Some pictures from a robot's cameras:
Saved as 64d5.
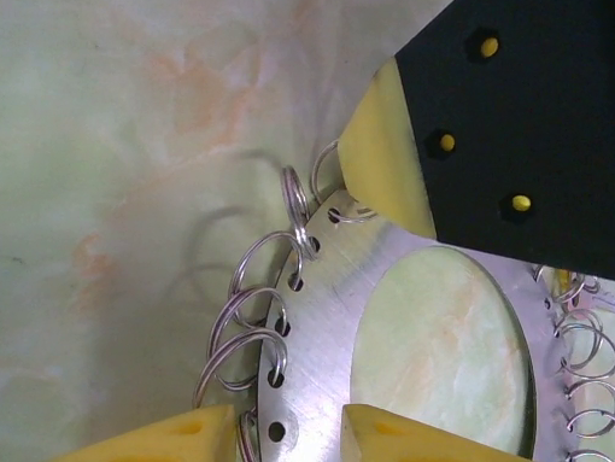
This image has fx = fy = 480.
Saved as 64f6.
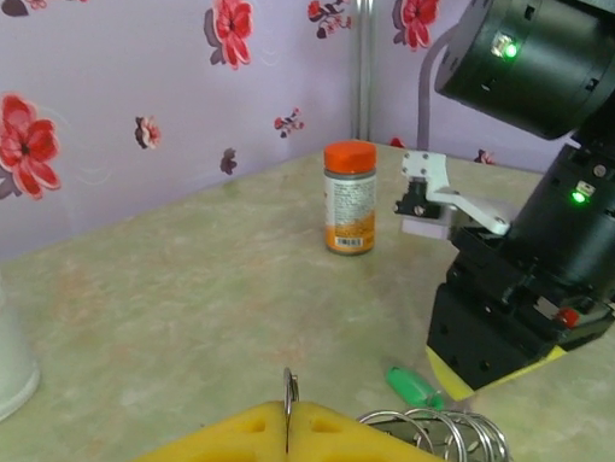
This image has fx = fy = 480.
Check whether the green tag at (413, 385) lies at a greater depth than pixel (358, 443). yep
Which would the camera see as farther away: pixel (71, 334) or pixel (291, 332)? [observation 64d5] pixel (291, 332)
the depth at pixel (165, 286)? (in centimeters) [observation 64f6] approximately 45.8 cm
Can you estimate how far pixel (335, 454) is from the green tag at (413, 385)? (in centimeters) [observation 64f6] approximately 26.6 cm
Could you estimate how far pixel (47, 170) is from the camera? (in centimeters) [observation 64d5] approximately 8.8 cm
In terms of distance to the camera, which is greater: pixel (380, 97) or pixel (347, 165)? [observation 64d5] pixel (347, 165)
